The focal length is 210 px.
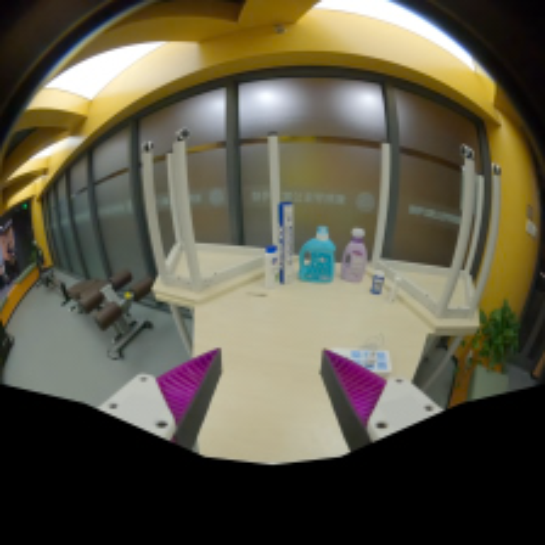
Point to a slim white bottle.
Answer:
(273, 261)

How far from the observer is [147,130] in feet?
3.985

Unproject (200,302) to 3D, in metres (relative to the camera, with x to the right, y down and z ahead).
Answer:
(-0.319, 0.138, 0.901)

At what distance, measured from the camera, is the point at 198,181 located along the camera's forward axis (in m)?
1.358

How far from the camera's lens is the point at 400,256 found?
1250 mm

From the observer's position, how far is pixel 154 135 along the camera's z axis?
48.30 inches

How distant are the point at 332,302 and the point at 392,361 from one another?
0.388 m

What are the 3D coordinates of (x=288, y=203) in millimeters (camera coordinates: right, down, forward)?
(69, -308, 921)

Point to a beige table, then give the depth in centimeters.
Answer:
[263, 336], 72.9 centimeters

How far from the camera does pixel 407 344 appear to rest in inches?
25.16

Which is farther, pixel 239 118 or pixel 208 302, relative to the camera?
pixel 239 118

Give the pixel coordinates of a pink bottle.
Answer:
(356, 254)

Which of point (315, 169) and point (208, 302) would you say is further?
point (315, 169)

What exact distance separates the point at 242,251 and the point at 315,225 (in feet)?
1.615

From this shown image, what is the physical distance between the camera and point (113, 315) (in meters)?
1.134

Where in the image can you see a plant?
(499, 336)

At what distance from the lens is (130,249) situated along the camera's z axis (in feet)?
5.981

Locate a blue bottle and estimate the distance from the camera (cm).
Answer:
[317,254], 101.2 cm

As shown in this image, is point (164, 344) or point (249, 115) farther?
point (164, 344)

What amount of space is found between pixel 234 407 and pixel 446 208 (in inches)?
61.60

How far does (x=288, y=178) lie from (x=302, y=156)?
16.8cm

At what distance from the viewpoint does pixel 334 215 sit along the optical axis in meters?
1.261
